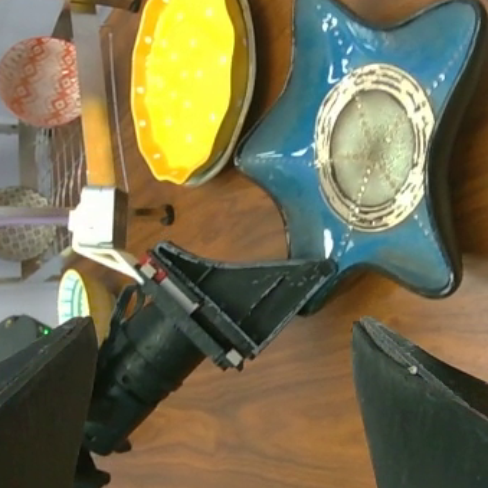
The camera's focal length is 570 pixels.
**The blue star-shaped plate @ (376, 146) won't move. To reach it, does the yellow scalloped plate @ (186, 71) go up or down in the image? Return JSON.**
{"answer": "down"}

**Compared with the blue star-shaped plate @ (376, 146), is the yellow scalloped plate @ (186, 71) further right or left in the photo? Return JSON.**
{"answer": "left"}

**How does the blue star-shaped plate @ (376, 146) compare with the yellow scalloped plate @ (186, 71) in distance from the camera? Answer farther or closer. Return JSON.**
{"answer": "closer"}

